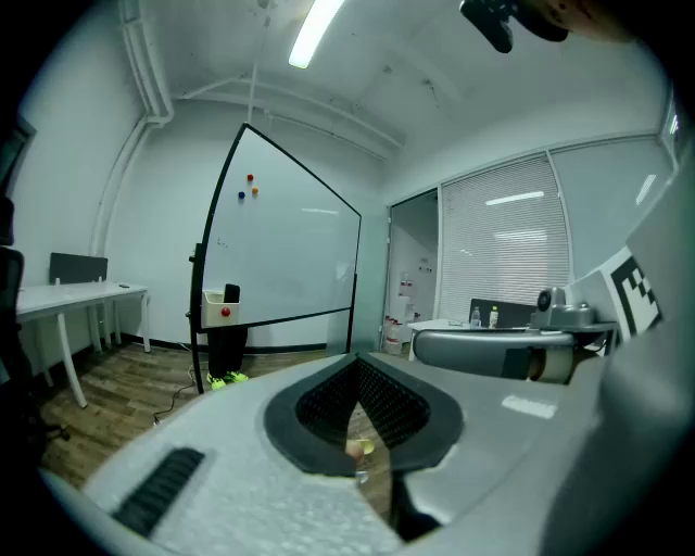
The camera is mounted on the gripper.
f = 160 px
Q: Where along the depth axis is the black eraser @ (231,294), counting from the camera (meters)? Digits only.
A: 0.51
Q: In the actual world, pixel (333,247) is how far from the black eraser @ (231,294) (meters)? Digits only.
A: 0.80
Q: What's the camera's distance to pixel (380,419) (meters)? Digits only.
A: 0.08
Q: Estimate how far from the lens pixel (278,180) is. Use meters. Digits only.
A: 0.72
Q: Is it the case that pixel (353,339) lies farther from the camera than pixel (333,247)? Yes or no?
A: yes
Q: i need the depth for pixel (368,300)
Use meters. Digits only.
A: 2.36
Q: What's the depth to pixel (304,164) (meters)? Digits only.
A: 2.03
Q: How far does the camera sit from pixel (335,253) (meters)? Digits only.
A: 1.22
